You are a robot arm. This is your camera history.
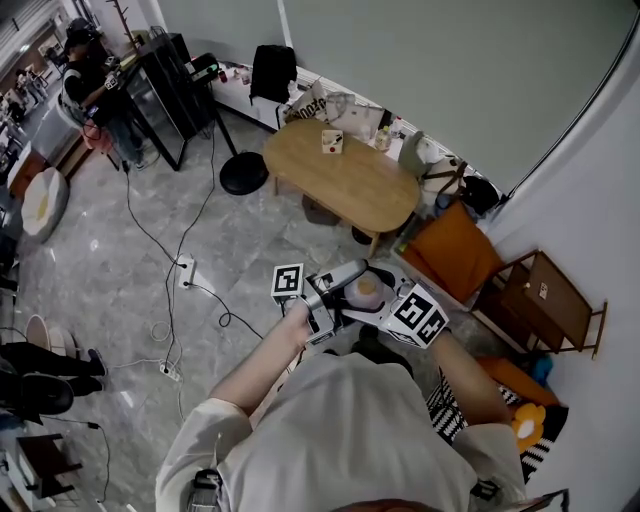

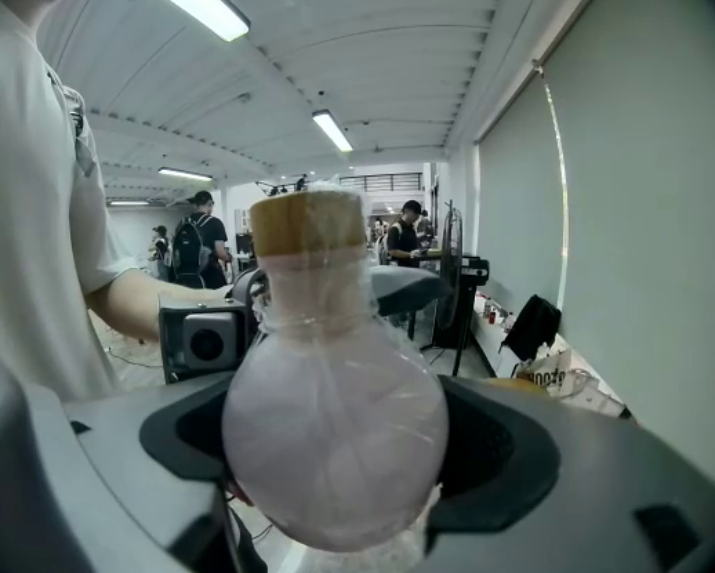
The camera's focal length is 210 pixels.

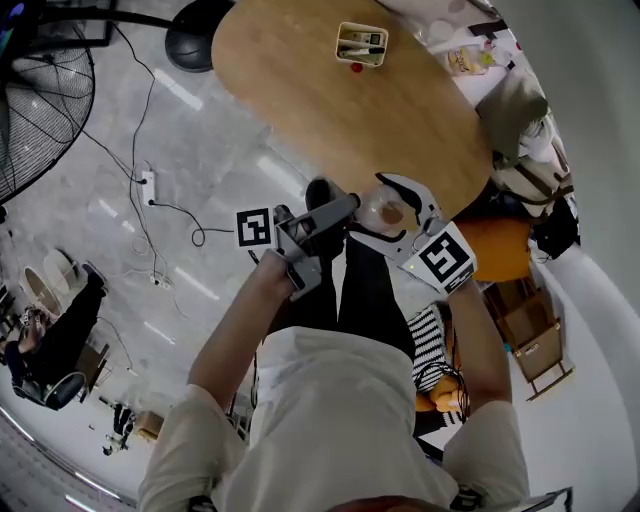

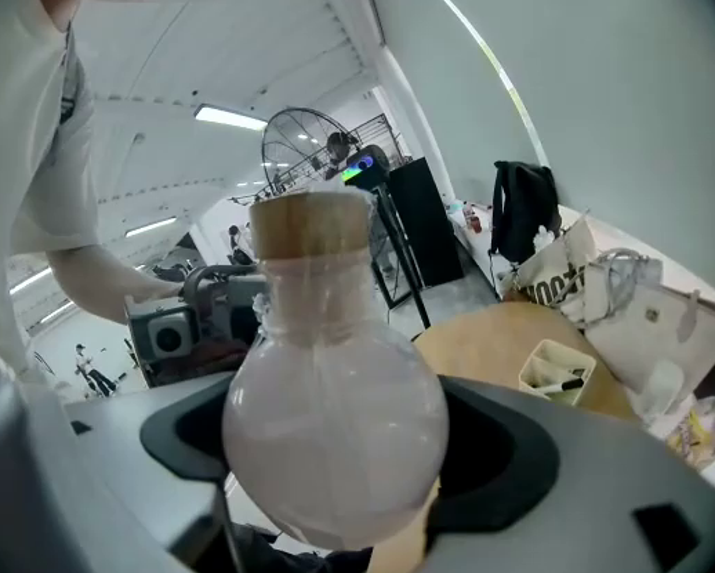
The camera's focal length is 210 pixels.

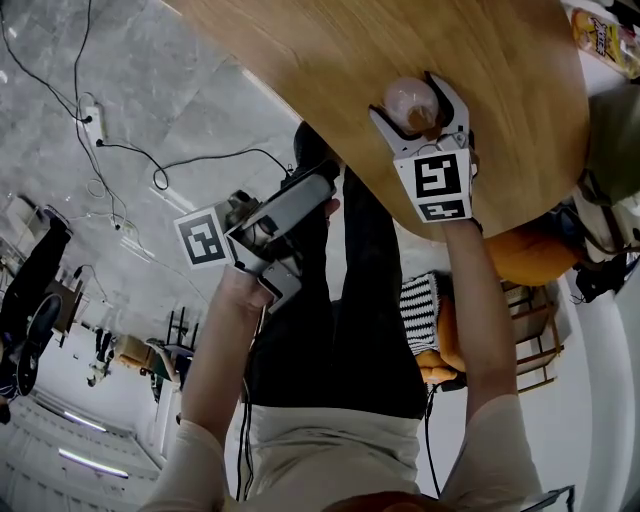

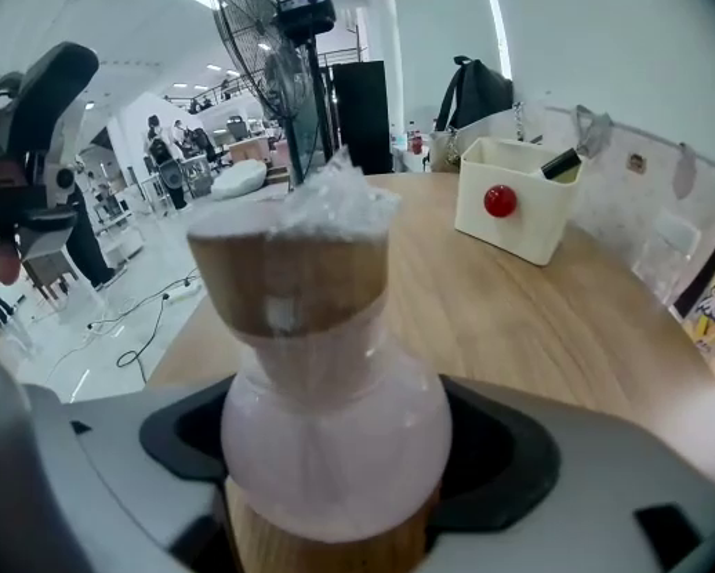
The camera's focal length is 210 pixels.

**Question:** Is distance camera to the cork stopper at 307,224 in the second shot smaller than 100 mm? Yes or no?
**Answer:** Yes.

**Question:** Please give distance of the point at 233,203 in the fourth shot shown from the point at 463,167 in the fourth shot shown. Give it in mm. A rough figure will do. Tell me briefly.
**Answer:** Just about 5111 mm.

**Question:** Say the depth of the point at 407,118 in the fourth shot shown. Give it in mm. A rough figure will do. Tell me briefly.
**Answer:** Close to 2134 mm.

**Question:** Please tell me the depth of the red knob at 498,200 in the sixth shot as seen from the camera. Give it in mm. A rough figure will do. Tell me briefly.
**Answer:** Approximately 169 mm.

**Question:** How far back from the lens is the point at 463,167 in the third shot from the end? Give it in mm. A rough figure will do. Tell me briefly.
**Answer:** 1692 mm or so.

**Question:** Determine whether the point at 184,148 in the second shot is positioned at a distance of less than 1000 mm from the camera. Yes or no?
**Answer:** No.

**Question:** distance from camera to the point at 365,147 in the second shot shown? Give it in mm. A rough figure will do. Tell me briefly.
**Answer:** It's roughly 3666 mm from the lens.

